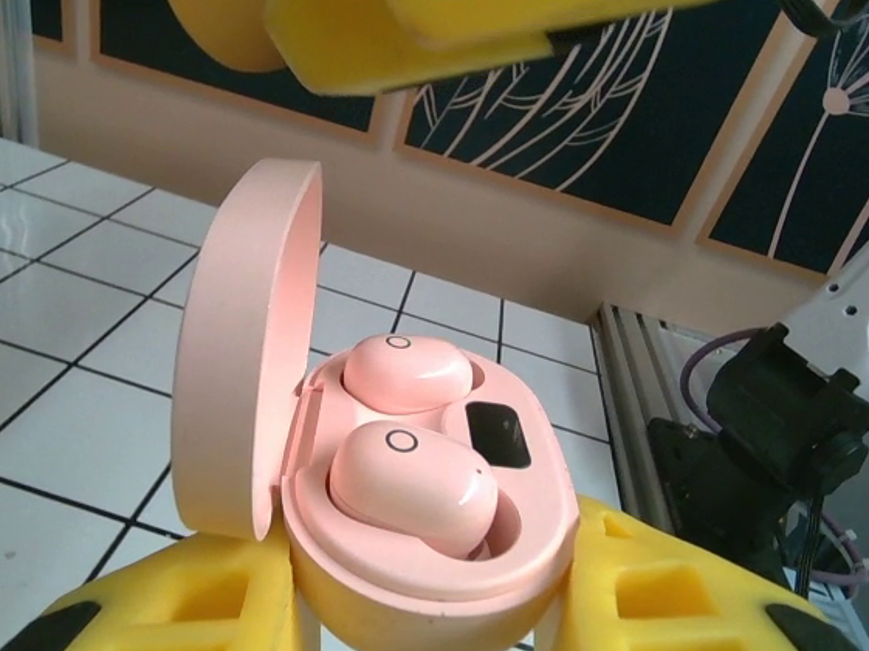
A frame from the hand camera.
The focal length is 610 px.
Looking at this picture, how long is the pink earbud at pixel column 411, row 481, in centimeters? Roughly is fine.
around 2 cm
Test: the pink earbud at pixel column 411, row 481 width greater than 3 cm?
No.
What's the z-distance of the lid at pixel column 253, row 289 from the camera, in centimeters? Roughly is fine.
The camera is 6 cm from the lid at pixel column 253, row 289.
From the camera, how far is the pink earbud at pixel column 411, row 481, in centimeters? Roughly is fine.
It's roughly 7 cm from the lens.
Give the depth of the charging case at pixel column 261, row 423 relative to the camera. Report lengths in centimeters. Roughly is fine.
Its depth is about 7 cm.
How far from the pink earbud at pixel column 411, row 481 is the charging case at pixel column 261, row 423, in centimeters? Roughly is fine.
I get 2 cm.
